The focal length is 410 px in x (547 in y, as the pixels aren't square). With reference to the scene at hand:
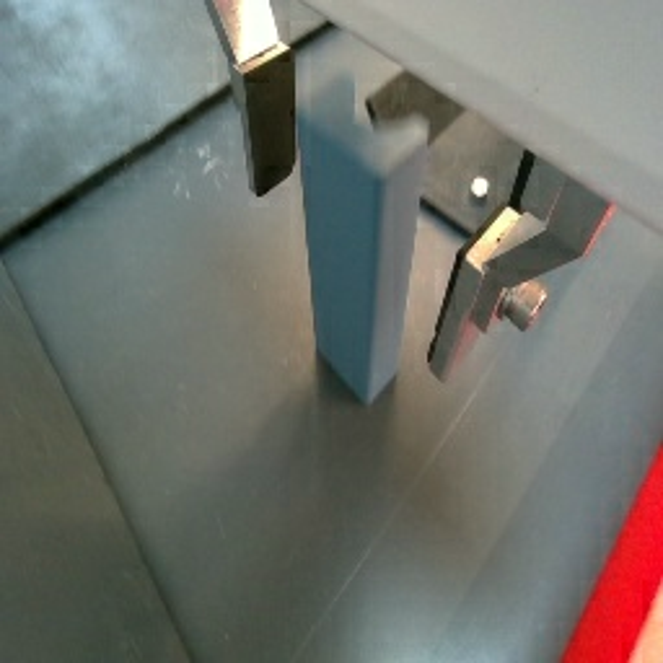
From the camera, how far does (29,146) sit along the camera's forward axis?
0.254m

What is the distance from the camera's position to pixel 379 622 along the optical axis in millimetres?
153

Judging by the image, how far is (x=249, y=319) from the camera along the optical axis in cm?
22.1

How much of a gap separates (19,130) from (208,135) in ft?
0.383

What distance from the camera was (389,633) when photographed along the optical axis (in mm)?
151

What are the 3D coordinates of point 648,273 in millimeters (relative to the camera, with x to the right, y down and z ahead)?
(182, -26, 224)

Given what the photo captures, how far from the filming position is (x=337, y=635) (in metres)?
0.152

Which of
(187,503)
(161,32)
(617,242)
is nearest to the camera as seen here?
(187,503)

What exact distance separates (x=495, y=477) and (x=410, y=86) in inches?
7.49

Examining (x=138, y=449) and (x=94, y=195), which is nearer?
(x=138, y=449)

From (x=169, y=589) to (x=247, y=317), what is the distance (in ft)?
0.346

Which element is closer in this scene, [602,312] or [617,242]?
[602,312]

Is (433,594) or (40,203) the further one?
(40,203)

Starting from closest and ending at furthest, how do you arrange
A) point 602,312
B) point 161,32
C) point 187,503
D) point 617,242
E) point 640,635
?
point 640,635 → point 187,503 → point 602,312 → point 617,242 → point 161,32

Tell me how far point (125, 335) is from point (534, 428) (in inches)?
8.28

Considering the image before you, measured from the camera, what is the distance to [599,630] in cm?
12.9

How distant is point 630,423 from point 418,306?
0.105m

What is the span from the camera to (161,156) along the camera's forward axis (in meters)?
0.291

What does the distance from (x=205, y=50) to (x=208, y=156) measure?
6.9 cm

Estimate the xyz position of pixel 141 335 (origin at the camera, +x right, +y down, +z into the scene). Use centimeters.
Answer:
(-9.9, 0.0, 21.9)

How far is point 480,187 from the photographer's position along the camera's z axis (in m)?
0.242

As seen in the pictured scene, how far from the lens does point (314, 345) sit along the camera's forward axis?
0.211 metres

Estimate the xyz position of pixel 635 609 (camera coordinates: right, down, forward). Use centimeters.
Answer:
(9.0, 6.0, 11.6)
